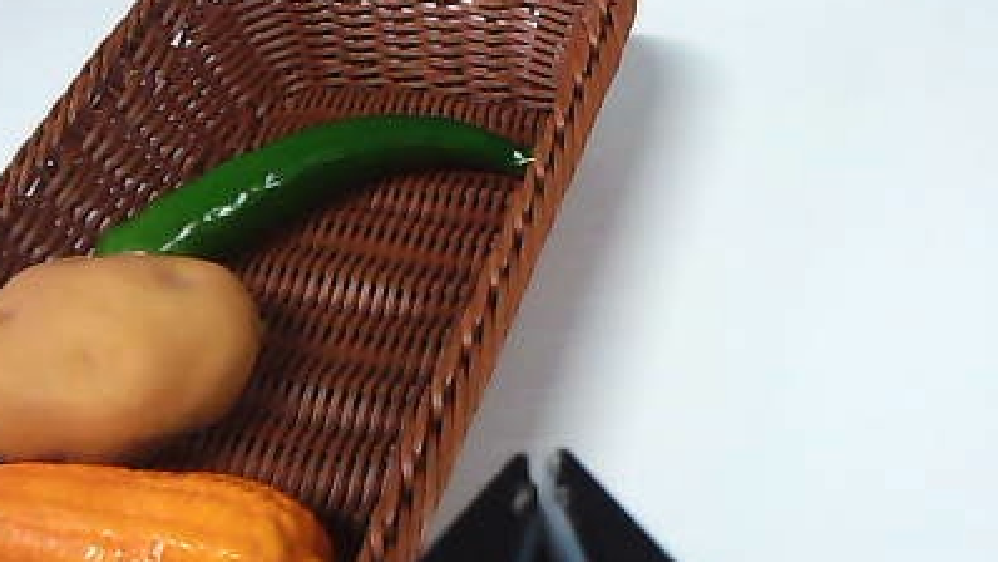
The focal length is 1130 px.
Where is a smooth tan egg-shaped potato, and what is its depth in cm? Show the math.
Position in the image: (99, 357)
Endpoints: (101, 259), (101, 460)
Size in pixels = 460 - 259 = 201 px
Actual size: about 6.1 cm
Depth = focal length * actual size / size in pixels = 1130 * 6.1 / 201 = 34.3 cm
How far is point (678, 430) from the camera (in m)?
0.356
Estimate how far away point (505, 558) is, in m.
0.101
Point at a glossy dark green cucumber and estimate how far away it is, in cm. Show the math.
Position in the image: (214, 217)
Endpoints: (101, 240), (485, 130)
Size in pixels = sqrt((485 - 101)^2 + (240 - 130)^2) = 399 px
Actual size: about 13.8 cm
Depth = focal length * actual size / size in pixels = 1130 * 13.8 / 399 = 39.1 cm
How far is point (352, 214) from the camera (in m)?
0.421
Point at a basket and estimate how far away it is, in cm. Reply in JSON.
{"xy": [264, 36], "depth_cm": 46.9}
